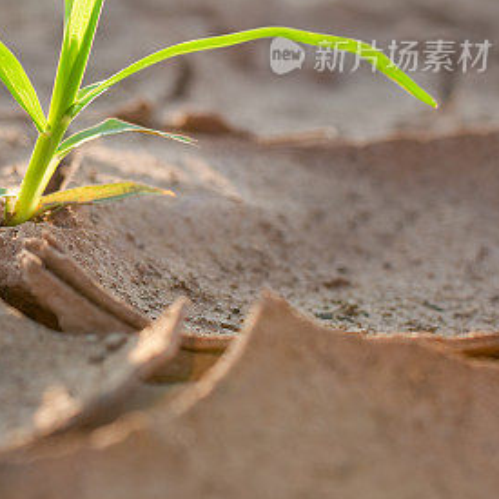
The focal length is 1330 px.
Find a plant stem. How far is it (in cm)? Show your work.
Location: (37, 173)
Edges: (15, 224), (60, 120)
Span in pixels = √((60 - 15)² + (224 - 120)²) = 113 px
True span ≈ 2.1 cm
Depth = focal length · true span / span in pixels = 1330 · 2.1 / 113 = 24.7 cm
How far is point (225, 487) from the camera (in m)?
0.179
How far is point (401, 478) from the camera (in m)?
0.187
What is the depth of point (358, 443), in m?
0.191
